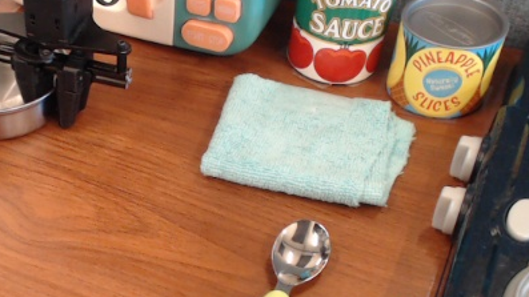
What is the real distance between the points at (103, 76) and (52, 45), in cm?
3.8
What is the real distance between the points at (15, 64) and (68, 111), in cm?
4.6
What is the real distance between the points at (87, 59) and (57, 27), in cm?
3.0
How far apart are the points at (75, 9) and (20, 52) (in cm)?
4.8
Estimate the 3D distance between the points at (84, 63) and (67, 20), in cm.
3.3
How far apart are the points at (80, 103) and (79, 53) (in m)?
0.03
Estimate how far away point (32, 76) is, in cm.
52.9
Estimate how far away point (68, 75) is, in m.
0.52
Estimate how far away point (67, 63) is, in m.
0.52
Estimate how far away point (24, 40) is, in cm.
52.6
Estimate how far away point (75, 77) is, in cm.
51.7
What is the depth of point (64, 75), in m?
0.52
